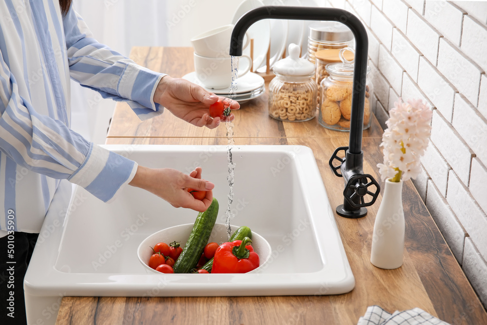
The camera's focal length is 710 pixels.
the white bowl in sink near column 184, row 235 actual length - 0.25 m
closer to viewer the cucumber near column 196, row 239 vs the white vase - The white vase
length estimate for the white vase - 0.14 m
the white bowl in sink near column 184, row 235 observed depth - 1.40 m
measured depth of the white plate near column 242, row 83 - 1.87 m
